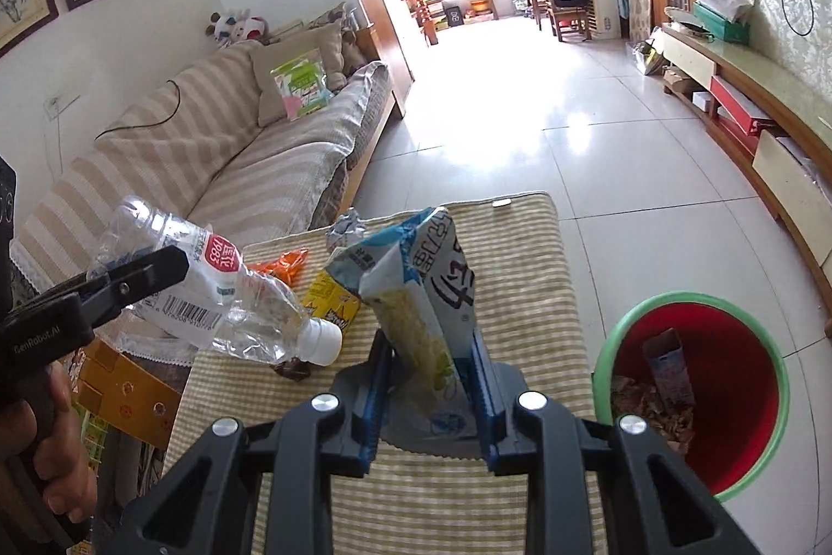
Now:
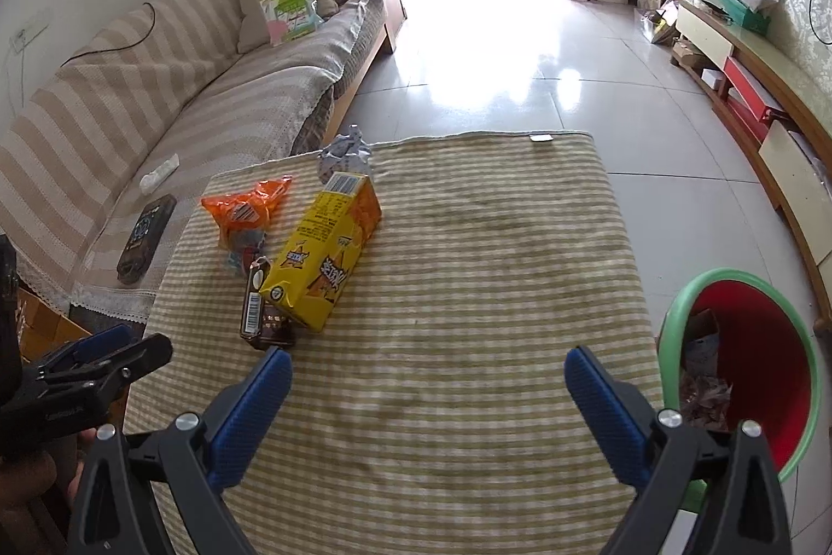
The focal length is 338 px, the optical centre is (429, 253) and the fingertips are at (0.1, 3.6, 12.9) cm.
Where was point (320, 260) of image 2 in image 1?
[324, 312]
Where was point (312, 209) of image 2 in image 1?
[320, 275]
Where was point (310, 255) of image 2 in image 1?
[317, 309]
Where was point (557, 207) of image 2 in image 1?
[508, 261]
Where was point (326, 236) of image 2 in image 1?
[329, 295]
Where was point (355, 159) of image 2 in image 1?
[352, 235]
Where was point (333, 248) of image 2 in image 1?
[335, 303]
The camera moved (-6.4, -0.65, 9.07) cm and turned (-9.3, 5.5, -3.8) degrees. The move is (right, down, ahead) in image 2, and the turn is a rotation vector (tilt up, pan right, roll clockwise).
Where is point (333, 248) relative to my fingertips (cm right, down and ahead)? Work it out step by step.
Match in image 1: (335, 303)
Lens distortion: too large to triangulate
Estimated depth ≈ 26.1 cm
Right of the camera ≈ -7.6 cm
Down from the camera ≈ -0.4 cm
From the fingertips = (right, down, depth) - fingertips = (-7.6, -0.4, 26.1) - (0.1, 3.6, 12.9) = (-7.7, -4.0, 13.2) cm
Is that point where the fingertips would close? no
